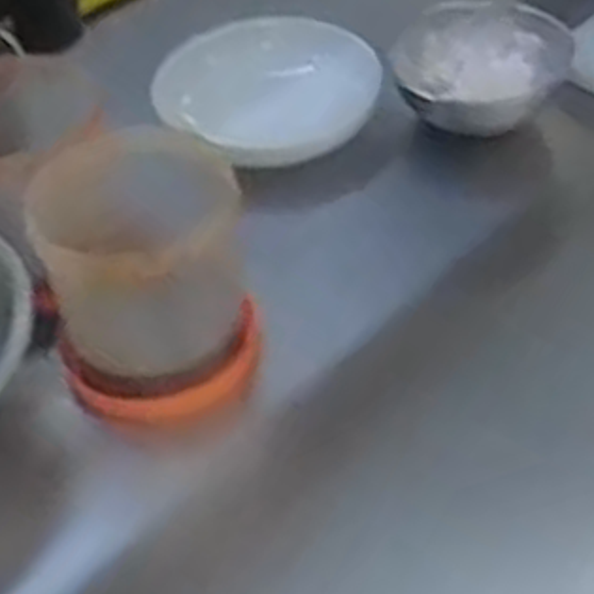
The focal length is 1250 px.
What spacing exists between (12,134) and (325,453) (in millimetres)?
376

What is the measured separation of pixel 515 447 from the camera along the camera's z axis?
0.891 m

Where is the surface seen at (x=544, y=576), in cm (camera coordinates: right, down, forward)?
(17.2, 19.2, 89.4)

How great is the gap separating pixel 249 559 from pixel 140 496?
0.089 m

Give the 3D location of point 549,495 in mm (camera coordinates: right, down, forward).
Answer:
(175, 135, 882)

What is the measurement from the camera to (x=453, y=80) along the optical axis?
117.8cm

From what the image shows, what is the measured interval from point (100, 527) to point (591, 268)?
0.422m

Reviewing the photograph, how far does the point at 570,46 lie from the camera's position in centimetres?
112.3

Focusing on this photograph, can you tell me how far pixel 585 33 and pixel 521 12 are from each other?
0.063 meters

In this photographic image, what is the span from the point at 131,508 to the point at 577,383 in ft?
1.092

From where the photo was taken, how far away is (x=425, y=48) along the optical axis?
117.9 cm

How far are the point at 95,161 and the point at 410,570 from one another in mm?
363

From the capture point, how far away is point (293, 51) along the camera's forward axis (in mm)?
1204

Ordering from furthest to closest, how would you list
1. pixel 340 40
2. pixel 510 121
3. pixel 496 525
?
1. pixel 340 40
2. pixel 510 121
3. pixel 496 525

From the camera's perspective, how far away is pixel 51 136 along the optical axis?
41.12 inches

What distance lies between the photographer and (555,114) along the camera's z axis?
1.085 meters

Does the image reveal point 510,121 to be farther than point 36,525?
Yes

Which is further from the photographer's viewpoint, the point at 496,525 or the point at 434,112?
the point at 434,112

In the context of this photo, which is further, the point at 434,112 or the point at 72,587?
the point at 434,112

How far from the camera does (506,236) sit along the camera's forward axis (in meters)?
0.993

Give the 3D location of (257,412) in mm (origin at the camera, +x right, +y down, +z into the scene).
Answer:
(-27, 79, 897)

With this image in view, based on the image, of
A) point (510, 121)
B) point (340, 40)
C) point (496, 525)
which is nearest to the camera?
point (496, 525)

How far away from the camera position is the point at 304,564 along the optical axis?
91.6 centimetres
